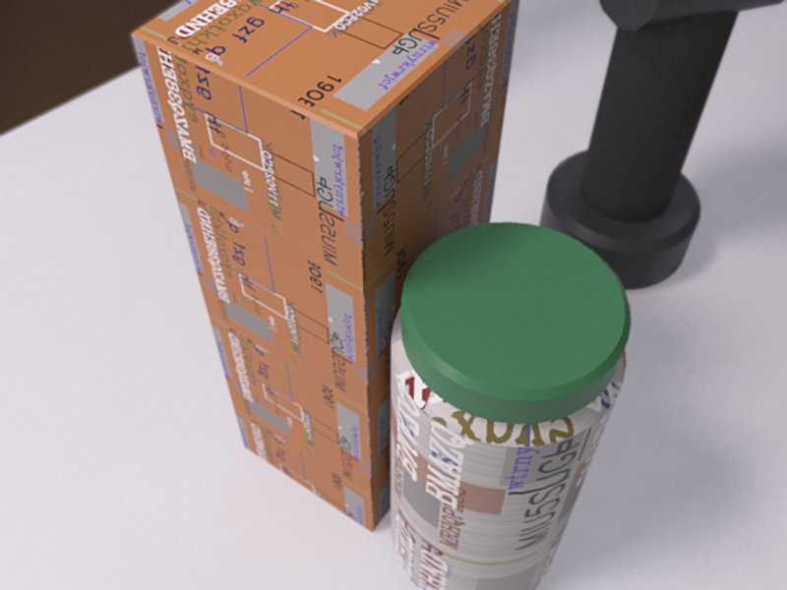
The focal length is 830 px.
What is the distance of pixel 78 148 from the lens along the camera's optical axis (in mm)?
481

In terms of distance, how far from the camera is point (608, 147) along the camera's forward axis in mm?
372

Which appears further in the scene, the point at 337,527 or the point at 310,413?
the point at 337,527

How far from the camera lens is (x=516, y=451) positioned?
0.706 ft

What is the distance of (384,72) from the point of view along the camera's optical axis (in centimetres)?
19.1

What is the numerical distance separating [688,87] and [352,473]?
0.203m

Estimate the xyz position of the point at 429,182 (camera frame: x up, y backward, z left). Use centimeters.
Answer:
(3.0, -22.0, -0.9)

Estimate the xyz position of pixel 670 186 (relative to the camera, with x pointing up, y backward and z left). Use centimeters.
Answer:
(5.0, -38.5, -12.8)

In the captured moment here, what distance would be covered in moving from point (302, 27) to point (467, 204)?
0.253 feet

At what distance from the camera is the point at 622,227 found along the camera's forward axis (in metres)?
0.394

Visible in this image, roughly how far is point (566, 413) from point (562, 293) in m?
0.032

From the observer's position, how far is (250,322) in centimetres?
27.0

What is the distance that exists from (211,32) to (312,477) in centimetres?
19.0

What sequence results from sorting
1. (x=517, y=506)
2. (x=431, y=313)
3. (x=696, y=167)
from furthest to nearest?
(x=696, y=167) → (x=517, y=506) → (x=431, y=313)

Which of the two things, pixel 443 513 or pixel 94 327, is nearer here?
pixel 443 513

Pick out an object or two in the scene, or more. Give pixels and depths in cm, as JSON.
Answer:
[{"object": "box", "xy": [324, 200], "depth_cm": 19.9}]

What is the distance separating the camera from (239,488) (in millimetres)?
347

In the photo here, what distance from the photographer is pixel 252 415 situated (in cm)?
32.6
